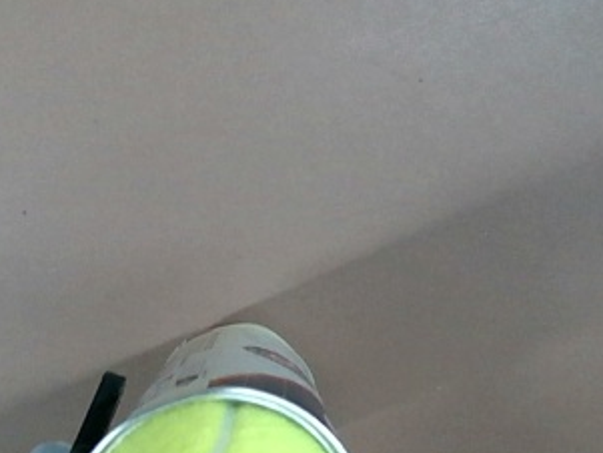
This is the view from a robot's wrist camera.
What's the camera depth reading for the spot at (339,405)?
397 millimetres
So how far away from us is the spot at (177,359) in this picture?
292 millimetres
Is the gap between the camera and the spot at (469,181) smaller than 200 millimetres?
no
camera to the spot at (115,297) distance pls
386 millimetres
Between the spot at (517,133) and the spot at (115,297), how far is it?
216 millimetres
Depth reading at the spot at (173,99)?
376 millimetres
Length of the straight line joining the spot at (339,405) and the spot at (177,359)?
130 millimetres
